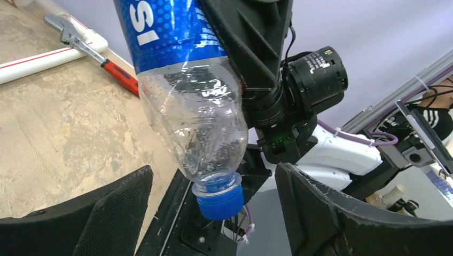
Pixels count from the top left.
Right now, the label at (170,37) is 8 cm from the gripper tips.
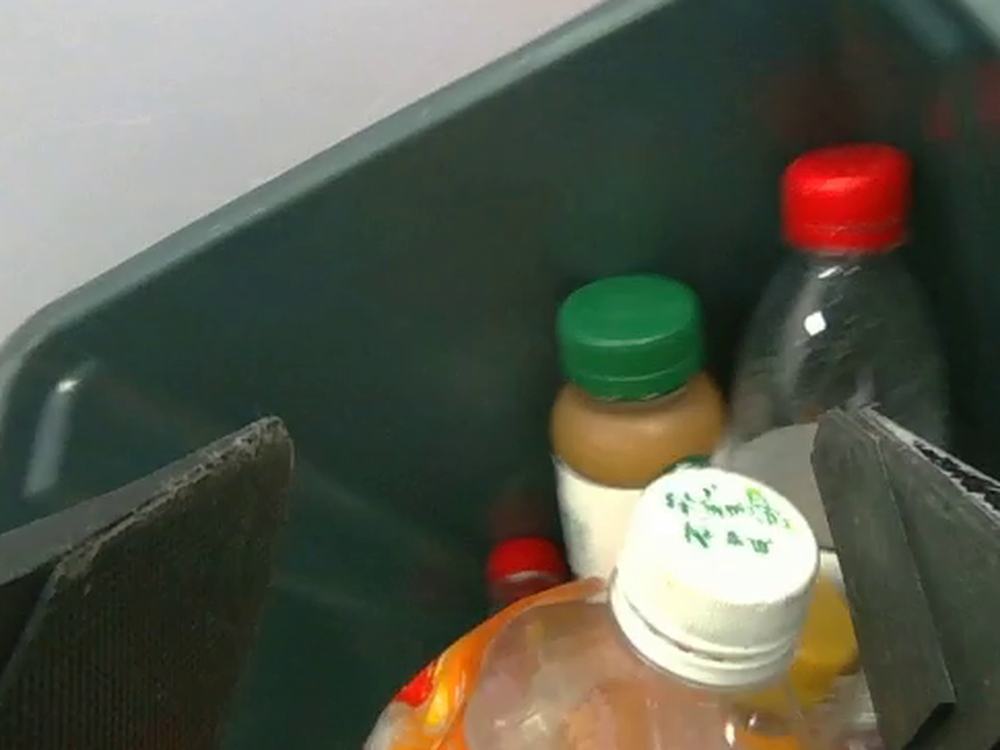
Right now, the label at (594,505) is 12 cm from the gripper tips.
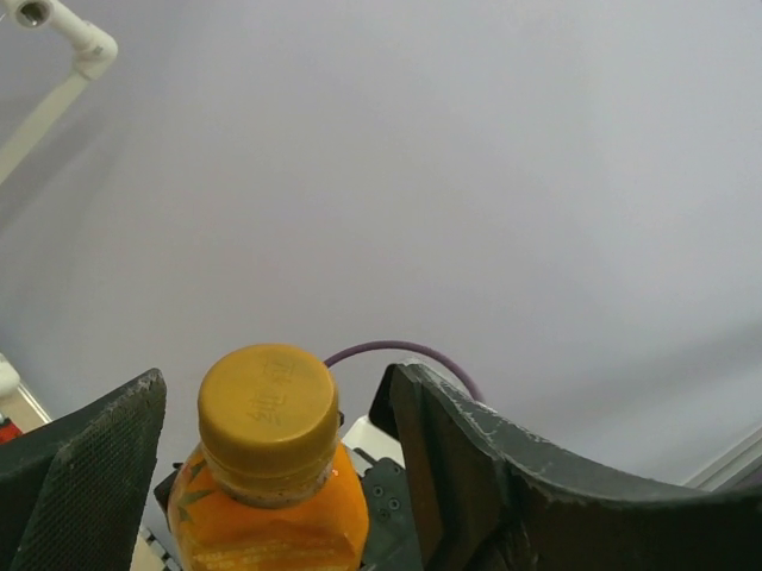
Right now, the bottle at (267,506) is 4 cm from the gripper tips.
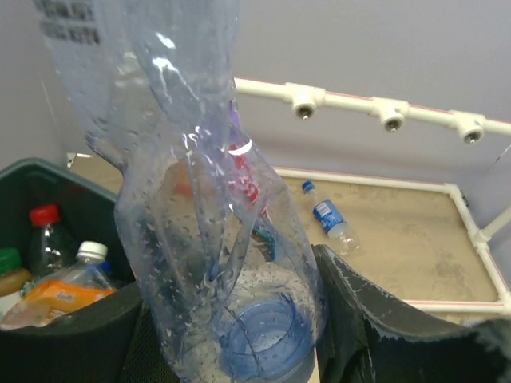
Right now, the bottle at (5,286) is 41 cm from the gripper tips.
